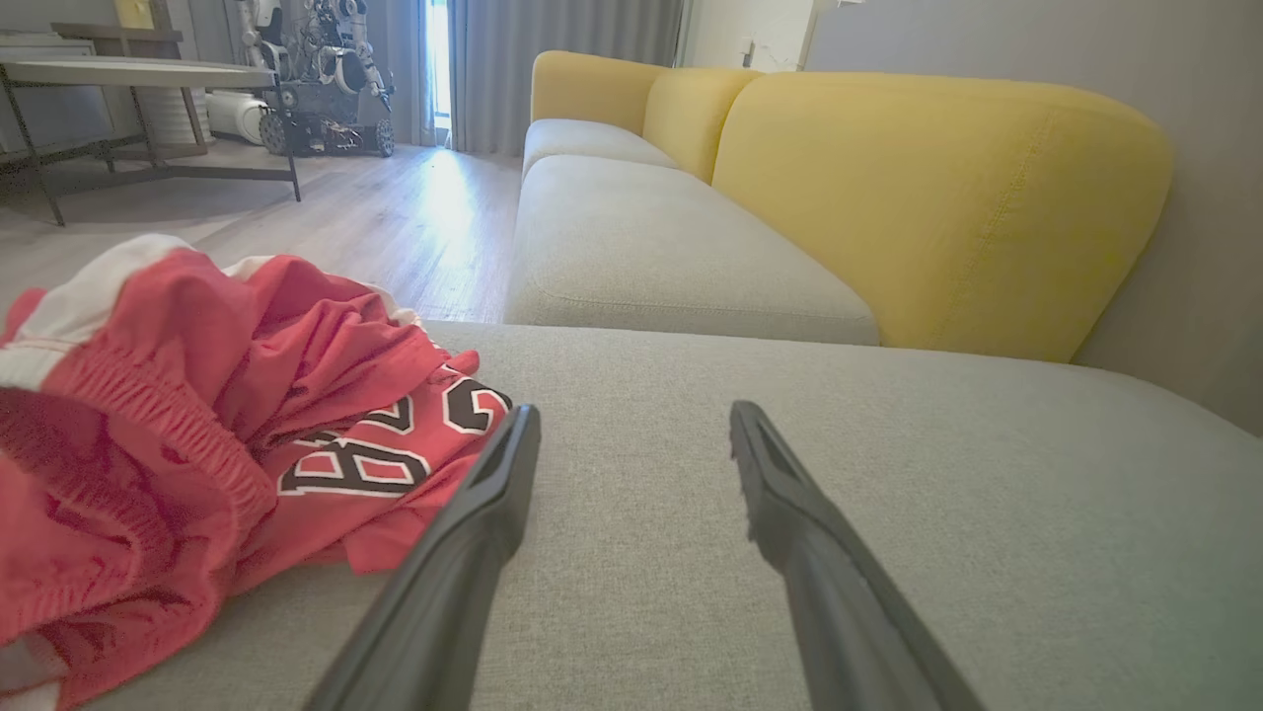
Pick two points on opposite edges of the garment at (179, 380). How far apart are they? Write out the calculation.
Actual size: about 13.7 cm
Opposite edges: (120, 245), (266, 580)
Size in the image = sqrt((266 - 120)^2 + (580 - 245)^2) = 365 px
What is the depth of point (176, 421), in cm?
15.1
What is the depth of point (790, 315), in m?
0.693
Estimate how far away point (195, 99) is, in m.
2.386
